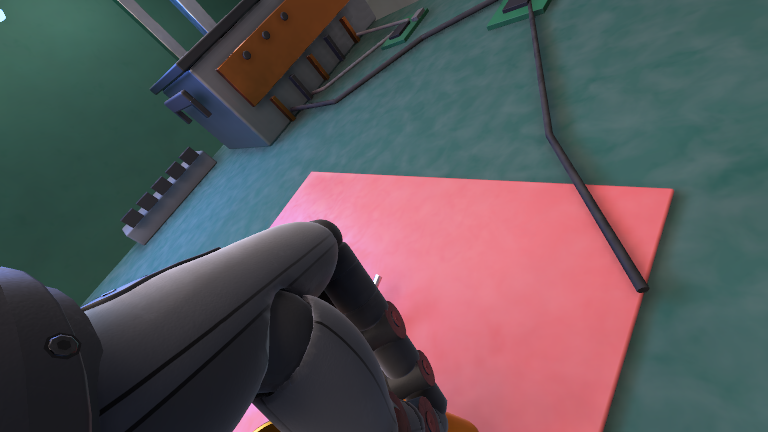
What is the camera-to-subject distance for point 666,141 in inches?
15.14

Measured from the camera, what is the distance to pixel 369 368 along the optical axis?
92mm

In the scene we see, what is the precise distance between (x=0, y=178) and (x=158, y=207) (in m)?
1.203

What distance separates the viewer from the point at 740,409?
0.777 feet

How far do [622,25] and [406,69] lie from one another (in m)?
0.514

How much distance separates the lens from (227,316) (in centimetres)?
6.7

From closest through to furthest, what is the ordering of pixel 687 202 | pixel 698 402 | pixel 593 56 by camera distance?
pixel 698 402, pixel 687 202, pixel 593 56

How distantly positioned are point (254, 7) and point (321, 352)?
1.320 metres

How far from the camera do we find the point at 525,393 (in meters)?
0.311

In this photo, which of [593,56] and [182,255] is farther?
[182,255]

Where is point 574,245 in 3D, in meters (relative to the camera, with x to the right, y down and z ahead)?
(0.204, 0.032, 0.367)

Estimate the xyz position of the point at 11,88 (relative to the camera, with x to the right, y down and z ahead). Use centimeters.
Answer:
(-196.1, -67.1, 180.6)

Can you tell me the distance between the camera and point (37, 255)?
1946 mm

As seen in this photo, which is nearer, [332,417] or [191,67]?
[332,417]

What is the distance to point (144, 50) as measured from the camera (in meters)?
2.155

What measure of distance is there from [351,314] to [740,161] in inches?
16.31

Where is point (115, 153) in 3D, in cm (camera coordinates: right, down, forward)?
(-166.0, -38.6, 212.1)

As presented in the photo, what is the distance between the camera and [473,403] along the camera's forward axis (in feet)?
1.084

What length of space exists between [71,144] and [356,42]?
5.992 ft

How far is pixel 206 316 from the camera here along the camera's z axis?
6.5 centimetres

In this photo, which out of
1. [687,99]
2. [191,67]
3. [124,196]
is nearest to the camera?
[687,99]

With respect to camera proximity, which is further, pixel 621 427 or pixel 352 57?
pixel 352 57

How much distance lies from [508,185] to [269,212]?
62.5 centimetres
